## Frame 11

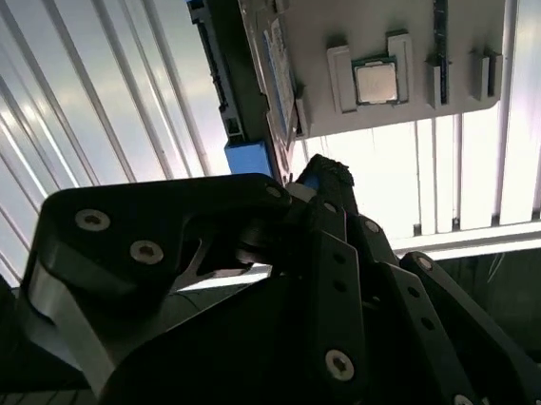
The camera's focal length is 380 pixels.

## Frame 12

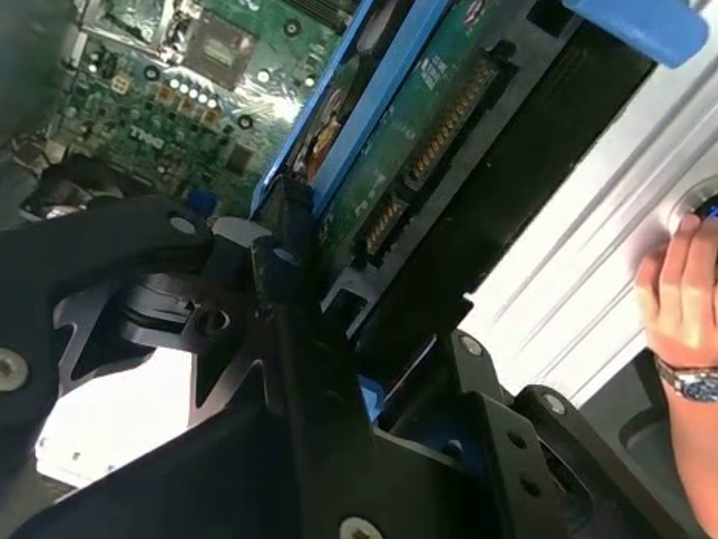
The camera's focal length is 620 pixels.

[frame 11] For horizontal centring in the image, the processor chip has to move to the left.
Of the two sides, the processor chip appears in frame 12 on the left.
